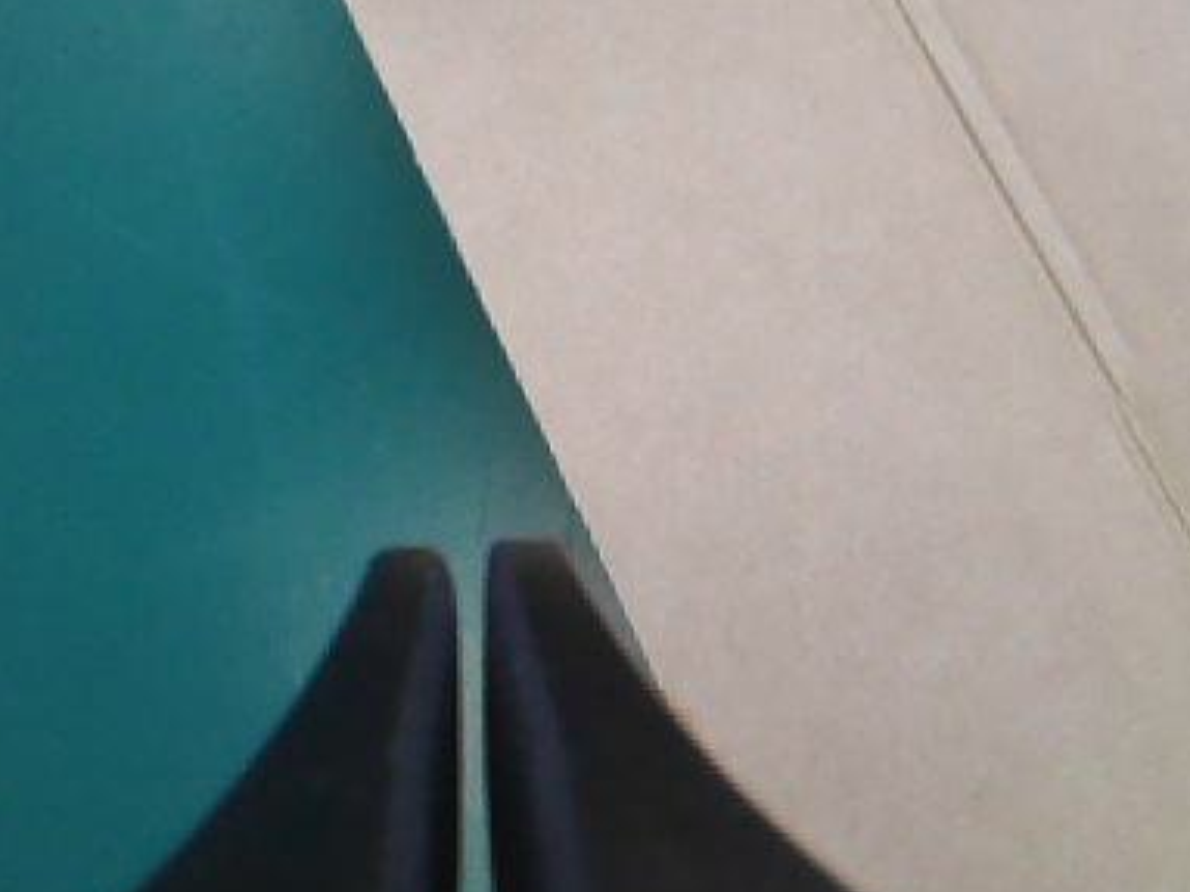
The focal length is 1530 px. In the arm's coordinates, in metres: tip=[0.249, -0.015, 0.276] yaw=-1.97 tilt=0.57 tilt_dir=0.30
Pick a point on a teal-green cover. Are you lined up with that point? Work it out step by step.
Teal-green cover: at (54, 340)
Going straight down, the gripper lands at: (857, 464)
Offset right in the image ≈ -0.198 m
Offset up in the image ≈ 0.032 m
Image right, in the arm's axes = (cos(yaw), sin(yaw)) = (cos(-1.97), sin(-1.97)) = (-0.389, -0.921)
Image up, in the arm's axes = (-sin(yaw), cos(yaw)) = (0.921, -0.389)
Move = offset right × image right + offset up × image up = -0.198 × (-0.389, -0.921) + 0.032 × (0.921, -0.389) = (0.106, 0.170) m
New position = tip + move = (0.249, -0.015) + (0.106, 0.170) = (0.355, 0.155) m
Distance to move = √(0.106² + 0.170²) = 0.200 m
Lined up (within 0.02 m)? 0.200 ≥ 0.02, so no
